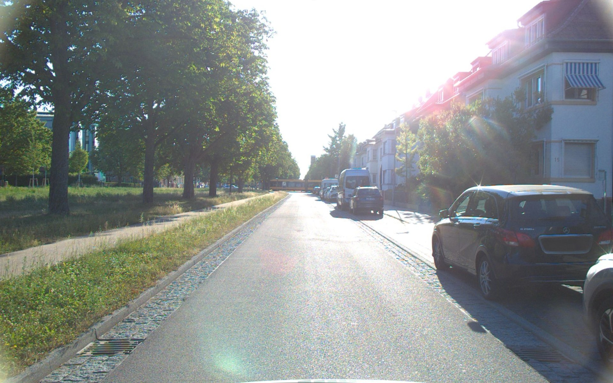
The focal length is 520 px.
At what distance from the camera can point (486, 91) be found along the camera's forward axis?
26772 mm

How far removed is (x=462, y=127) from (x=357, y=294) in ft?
53.4

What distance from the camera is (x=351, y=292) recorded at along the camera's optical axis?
748cm

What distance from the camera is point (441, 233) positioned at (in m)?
9.80

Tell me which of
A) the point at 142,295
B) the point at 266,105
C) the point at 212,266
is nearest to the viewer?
the point at 142,295

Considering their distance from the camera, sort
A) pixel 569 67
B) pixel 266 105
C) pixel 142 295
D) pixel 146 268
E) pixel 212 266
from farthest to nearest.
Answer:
pixel 266 105 > pixel 569 67 > pixel 212 266 > pixel 146 268 > pixel 142 295

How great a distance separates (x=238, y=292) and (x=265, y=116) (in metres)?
31.5

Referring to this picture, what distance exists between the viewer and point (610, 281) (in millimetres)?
4511

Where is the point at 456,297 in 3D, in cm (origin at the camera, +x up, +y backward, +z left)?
(-153, -758, -213)

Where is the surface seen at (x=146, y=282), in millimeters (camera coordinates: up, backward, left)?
(-1315, -7519, 2403)

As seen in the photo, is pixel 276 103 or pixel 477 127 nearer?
pixel 477 127

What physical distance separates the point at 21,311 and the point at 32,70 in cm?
1395

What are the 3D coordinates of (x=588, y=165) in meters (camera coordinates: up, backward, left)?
(0.92, -21.31, -11.46)

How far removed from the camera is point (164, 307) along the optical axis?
6562 mm

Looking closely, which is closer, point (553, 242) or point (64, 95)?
point (553, 242)

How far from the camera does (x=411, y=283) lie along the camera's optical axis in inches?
334

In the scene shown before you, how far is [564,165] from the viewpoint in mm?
21192

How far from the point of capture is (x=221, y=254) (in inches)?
458

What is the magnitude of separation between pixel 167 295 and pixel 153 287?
349 millimetres

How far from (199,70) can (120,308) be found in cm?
1416

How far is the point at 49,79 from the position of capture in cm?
1662

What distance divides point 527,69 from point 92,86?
18393mm

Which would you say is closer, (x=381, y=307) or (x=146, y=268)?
(x=381, y=307)
